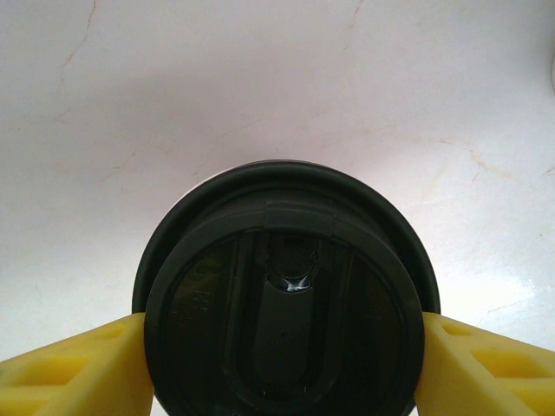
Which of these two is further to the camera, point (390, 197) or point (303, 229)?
point (390, 197)

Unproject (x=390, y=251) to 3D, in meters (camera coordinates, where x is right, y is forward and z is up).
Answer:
(0.026, 0.079, -0.010)

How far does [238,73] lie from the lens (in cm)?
20.6

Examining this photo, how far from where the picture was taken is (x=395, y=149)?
203 millimetres

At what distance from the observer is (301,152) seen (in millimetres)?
207

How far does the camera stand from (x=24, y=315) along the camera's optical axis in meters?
0.230

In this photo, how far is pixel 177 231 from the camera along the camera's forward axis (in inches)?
3.70

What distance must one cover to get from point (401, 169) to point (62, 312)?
0.787 ft

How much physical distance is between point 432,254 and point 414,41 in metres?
0.126

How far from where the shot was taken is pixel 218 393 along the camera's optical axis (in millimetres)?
84

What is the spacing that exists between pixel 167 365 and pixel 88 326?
18.0 centimetres

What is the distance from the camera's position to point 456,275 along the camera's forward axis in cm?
20.6

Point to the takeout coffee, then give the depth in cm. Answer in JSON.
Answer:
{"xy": [286, 295], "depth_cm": 8.1}

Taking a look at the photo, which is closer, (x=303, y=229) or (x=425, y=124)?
(x=303, y=229)

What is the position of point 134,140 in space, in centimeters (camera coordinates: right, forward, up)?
(-9.0, 21.5, 4.2)

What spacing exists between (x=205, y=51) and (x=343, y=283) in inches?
7.05

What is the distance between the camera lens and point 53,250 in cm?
22.5
